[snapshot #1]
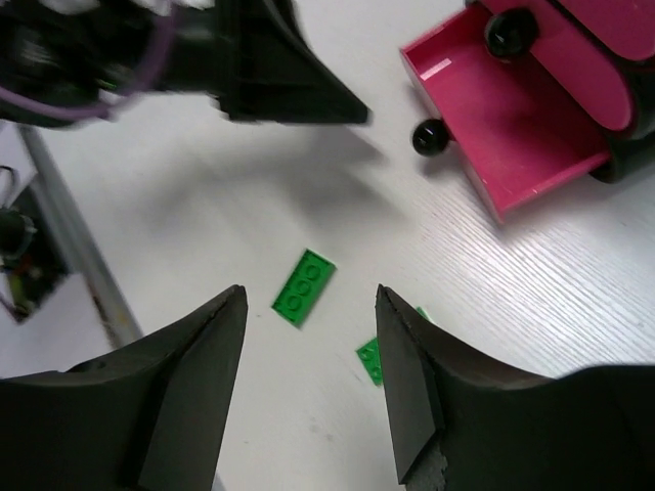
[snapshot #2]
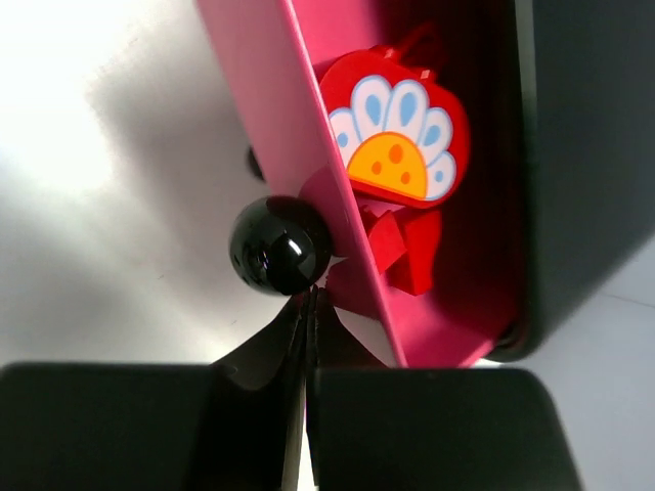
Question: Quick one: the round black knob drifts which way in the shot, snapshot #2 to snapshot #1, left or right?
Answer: right

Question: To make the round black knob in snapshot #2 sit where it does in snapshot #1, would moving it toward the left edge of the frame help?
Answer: no

